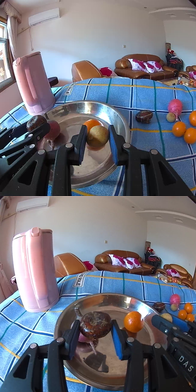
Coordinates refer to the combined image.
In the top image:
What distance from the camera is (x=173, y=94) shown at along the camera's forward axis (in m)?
0.229

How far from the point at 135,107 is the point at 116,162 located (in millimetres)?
224

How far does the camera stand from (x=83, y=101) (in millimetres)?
267

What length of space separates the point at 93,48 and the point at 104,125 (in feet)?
7.905

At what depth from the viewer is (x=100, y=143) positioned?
95mm

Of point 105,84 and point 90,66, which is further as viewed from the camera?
point 90,66

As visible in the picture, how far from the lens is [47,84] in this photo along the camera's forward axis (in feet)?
1.053

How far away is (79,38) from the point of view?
1.973 meters

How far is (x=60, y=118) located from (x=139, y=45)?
3301 millimetres

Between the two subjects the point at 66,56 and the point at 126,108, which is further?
the point at 66,56

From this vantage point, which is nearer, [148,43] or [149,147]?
[149,147]

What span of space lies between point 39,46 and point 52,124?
2433 mm

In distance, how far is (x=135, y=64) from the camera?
2.097m

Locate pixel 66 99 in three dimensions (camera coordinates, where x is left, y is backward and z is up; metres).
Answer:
(0.118, -0.333, -0.003)

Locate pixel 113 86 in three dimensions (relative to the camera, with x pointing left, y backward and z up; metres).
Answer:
(-0.053, -0.308, 0.040)

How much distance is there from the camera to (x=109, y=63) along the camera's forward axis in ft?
8.143

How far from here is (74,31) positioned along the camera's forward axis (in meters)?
1.860

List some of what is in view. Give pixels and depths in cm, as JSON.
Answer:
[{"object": "small tan-green round fruit", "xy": [97, 136], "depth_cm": 9.7}, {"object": "pink fruit", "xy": [175, 106], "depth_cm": 18.5}, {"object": "small green-brown ball", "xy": [170, 117], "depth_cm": 18.3}, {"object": "reddish-purple fruit", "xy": [53, 129], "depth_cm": 17.9}]
